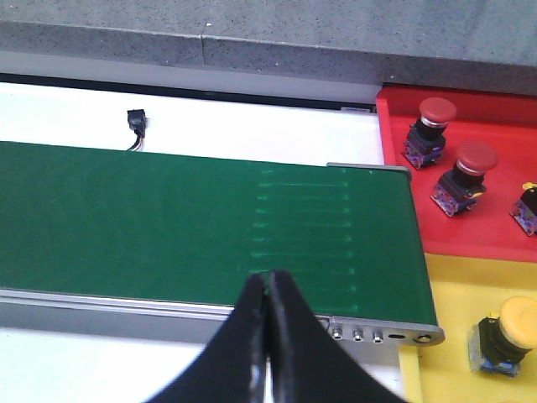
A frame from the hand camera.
Q1. If a plan requires the red button cap at pixel [437, 109] to be right of the gripper in the camera view, is that requirement met?
1: yes
2: no
A1. 1: yes

Q2. If one sentence says the red button cap at pixel [437, 109] is not left of centre and another says the red button cap at pixel [437, 109] is not right of centre, which sentence is correct, the second or the first?
1: the first
2: the second
A2. 1: the first

